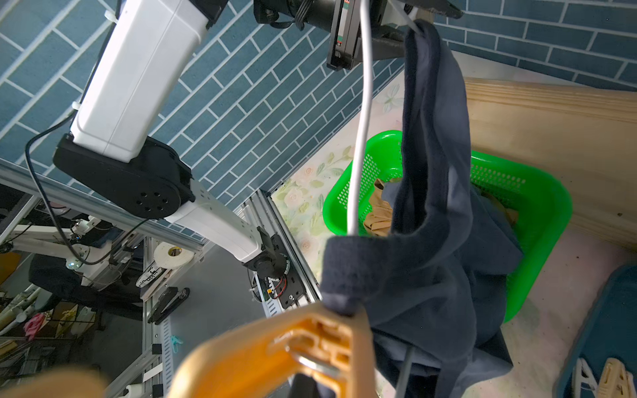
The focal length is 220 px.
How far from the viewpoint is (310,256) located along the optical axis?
58.8 cm

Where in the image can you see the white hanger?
[366, 102]

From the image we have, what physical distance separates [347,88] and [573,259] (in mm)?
672

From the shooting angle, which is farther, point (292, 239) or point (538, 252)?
point (292, 239)

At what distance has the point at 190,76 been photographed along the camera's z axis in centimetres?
51.8

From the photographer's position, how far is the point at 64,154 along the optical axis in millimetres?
229

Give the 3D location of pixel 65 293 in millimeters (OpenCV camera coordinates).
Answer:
(-1213, 382, 1058)

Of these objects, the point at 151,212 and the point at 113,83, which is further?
the point at 151,212

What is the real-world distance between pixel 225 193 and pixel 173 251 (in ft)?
0.900

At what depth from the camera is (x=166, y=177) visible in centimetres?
29.2

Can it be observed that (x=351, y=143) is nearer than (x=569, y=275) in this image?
No

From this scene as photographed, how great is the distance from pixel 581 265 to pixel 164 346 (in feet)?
3.266

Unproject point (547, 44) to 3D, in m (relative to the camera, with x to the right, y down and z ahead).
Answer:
(0.503, -0.338, 0.499)

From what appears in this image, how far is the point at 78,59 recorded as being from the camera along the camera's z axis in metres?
0.415

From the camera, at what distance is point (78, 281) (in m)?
1.055

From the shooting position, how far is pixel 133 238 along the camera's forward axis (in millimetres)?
994

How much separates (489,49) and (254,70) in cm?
62.9

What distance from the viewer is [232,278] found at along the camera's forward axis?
2.214ft
